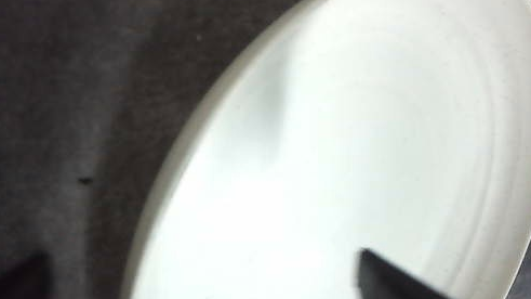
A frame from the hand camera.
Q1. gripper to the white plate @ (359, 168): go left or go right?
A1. Right.

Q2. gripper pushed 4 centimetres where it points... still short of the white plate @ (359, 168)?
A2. Yes.

